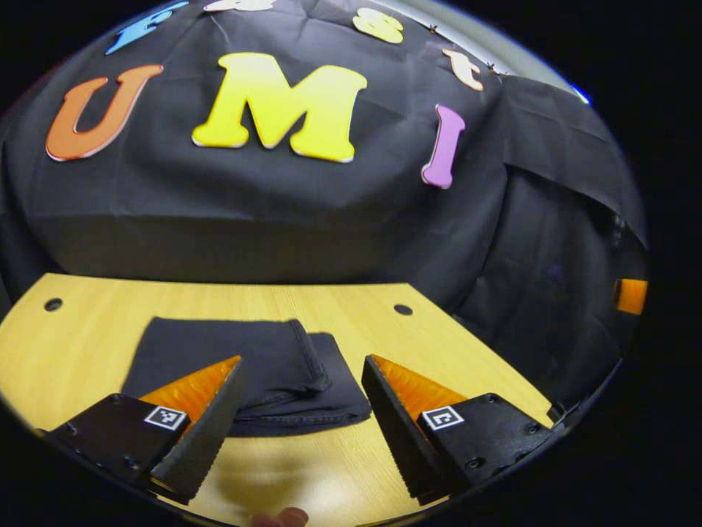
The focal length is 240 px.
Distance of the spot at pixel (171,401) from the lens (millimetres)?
64 millimetres

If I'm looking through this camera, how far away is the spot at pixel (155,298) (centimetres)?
35.6 centimetres

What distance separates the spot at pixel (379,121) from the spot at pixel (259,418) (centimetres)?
70.1 centimetres

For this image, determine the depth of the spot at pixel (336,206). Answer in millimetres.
532 millimetres

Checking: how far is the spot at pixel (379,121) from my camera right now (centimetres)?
49.2 centimetres

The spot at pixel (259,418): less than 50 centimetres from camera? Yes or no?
Yes

